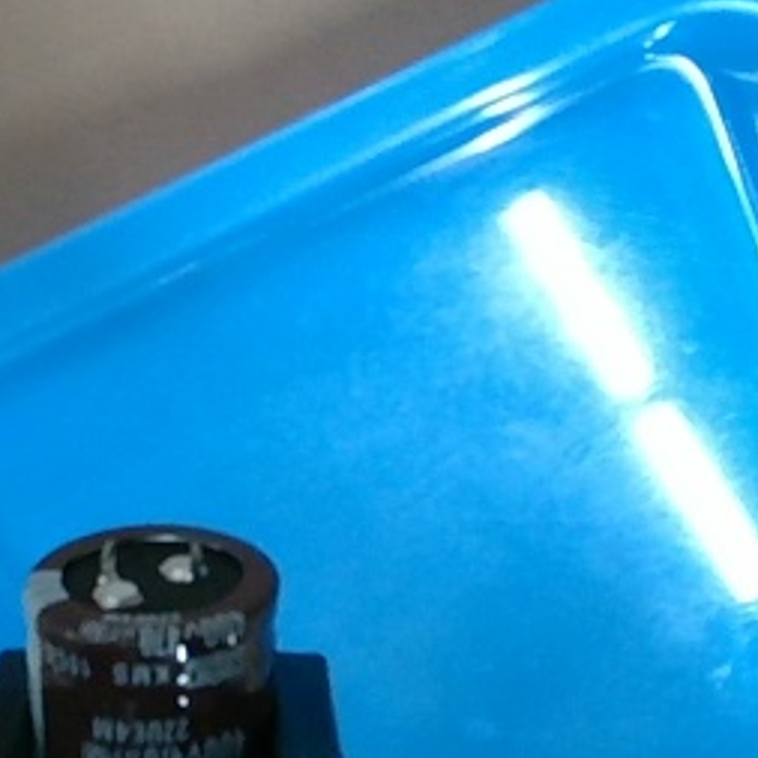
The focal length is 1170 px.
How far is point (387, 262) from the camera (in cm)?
25.7
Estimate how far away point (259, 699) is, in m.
0.133
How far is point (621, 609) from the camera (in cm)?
28.4
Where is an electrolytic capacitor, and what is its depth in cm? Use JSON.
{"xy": [151, 741], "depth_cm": 12.8}
